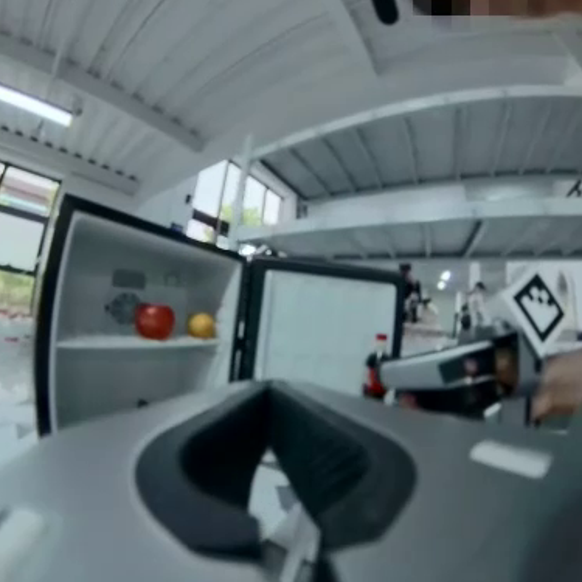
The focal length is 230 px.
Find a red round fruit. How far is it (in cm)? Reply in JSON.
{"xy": [154, 318], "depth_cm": 41.9}
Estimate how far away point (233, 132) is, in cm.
223.0
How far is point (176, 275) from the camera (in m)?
0.655
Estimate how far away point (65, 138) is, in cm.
235.6
